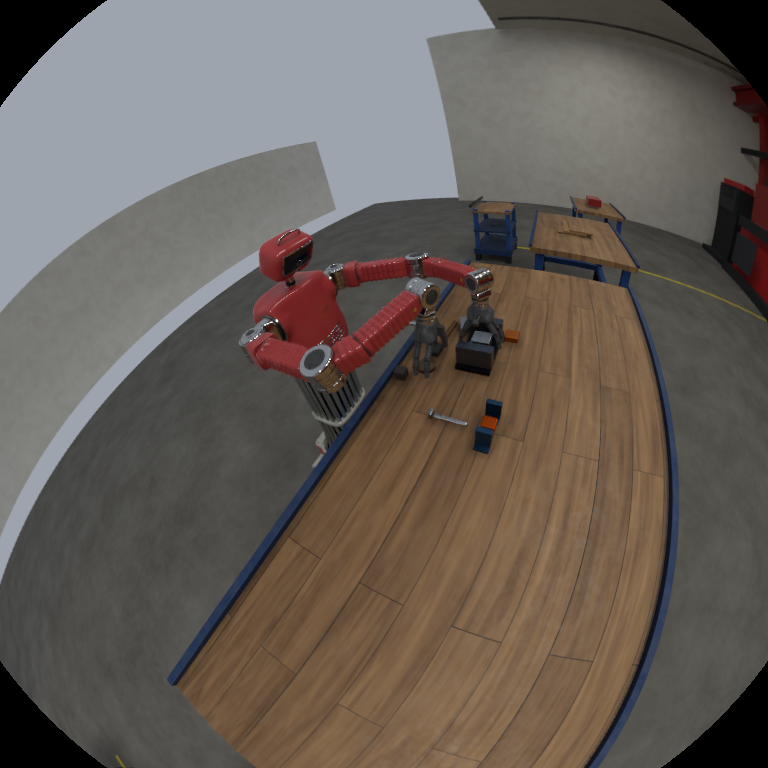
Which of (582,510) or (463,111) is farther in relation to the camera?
(463,111)

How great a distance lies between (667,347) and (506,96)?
7.607 m

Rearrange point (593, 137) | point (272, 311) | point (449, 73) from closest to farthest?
point (272, 311), point (593, 137), point (449, 73)

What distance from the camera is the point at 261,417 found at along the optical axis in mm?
2369

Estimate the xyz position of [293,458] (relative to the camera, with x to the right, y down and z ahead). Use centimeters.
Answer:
(-66.8, 55.0, 198.7)

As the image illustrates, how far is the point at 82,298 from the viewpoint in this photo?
3749 mm

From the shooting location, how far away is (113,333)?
15.506ft

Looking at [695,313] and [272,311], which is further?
[695,313]

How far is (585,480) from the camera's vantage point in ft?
2.130

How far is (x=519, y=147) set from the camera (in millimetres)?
5260

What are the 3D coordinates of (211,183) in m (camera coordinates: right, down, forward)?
(-4.976, -5.784, 5.732)

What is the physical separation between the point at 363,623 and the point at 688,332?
3977 mm

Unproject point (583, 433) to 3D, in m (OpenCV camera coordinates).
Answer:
(0.641, 0.159, 0.753)

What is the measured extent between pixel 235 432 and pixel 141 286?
6.301 meters

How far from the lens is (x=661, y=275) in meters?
2.757

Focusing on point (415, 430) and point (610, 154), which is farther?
point (610, 154)

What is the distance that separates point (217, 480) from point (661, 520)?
264.2cm

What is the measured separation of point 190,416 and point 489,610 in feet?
10.466

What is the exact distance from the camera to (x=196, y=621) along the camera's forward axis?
3.690 ft

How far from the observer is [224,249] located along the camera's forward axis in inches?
273.15

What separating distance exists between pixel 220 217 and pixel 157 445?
7.256m

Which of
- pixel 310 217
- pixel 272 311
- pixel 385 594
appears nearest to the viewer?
pixel 385 594

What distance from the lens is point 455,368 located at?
1.074 m
